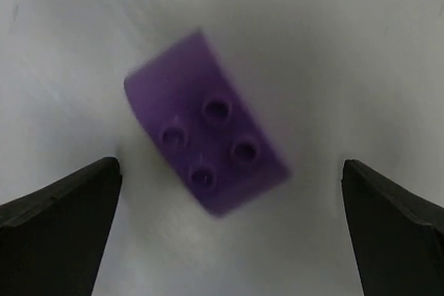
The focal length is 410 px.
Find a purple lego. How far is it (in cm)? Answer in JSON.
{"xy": [206, 134], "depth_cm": 12.9}
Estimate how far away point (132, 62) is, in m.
0.142
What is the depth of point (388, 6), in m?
0.140
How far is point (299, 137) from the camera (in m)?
0.151
